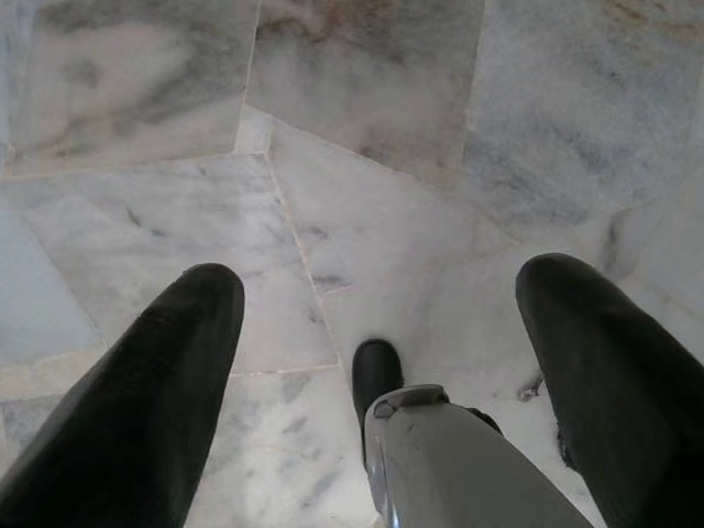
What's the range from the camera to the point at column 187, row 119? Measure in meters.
0.632
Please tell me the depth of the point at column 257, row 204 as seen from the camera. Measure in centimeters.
63.5
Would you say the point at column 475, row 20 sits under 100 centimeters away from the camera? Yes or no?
yes
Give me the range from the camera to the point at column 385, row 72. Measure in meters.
0.629
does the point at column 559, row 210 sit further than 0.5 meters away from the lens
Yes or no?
yes
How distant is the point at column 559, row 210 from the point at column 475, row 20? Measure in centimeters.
29.5
